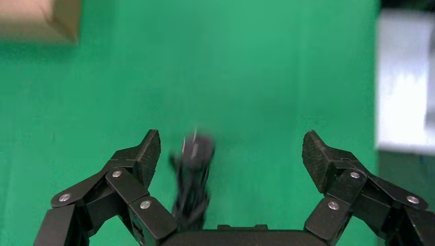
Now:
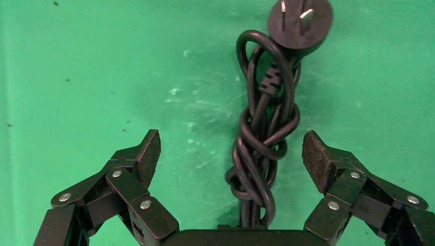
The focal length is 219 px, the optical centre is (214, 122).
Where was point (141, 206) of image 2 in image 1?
on the gripper
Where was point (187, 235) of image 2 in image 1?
on the gripper
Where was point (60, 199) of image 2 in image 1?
on the gripper
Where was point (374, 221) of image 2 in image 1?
on the gripper
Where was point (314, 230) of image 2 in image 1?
on the gripper
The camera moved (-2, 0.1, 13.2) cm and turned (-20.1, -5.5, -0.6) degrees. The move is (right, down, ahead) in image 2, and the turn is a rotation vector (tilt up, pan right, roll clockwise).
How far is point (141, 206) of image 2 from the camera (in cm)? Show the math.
Match in image 1: it moves with the camera, so can't triangulate
Estimated depth ≈ 8.4 cm
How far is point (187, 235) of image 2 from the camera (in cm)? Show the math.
Match in image 1: it moves with the camera, so can't triangulate
Estimated depth ≈ 7.2 cm
